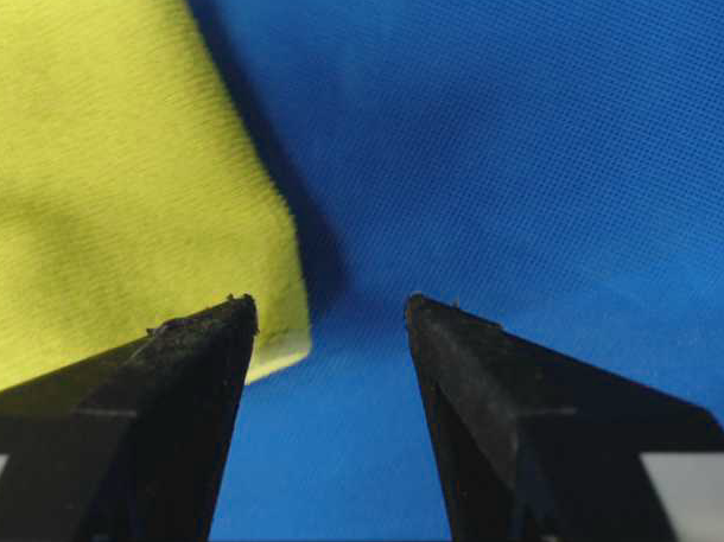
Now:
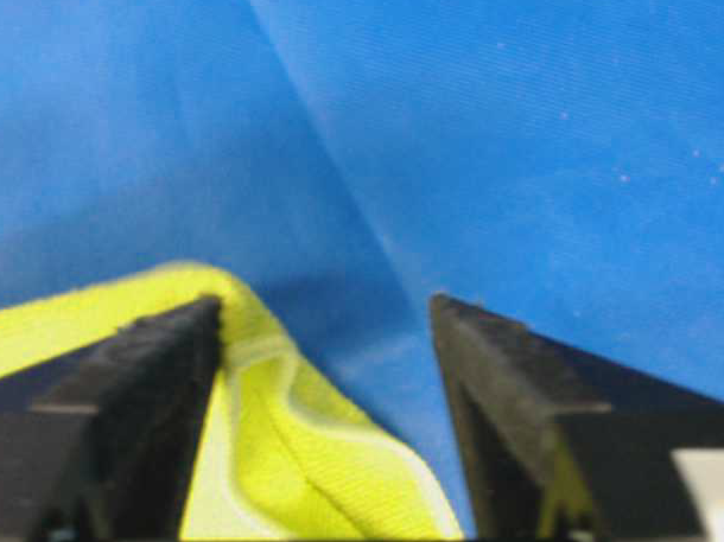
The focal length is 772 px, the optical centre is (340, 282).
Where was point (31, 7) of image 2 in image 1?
out of view
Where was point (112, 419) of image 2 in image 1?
on the gripper
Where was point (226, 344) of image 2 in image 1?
moved
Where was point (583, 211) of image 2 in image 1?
out of view
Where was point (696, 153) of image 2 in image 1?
out of view
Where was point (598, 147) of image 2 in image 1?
out of view
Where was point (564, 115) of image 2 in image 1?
out of view
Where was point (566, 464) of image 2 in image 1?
on the gripper
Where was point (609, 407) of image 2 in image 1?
on the gripper
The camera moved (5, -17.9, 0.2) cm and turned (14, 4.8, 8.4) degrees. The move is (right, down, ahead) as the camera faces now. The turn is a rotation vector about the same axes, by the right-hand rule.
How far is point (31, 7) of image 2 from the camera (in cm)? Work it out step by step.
Same point in image 1: out of view, so can't triangulate
Depth ≈ 23.8 cm
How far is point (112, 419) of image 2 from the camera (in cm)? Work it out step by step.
Same point in image 1: it moves with the camera, so can't triangulate
Depth ≈ 9.5 cm
